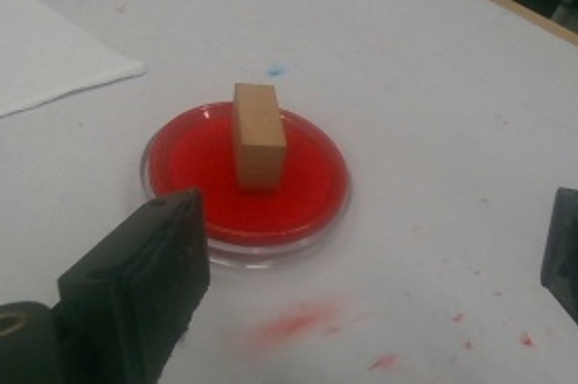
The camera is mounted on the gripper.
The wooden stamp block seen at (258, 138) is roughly 0.016 m across.
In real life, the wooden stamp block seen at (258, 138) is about 0.039 m long.
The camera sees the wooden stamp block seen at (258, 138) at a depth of 0.150 m.
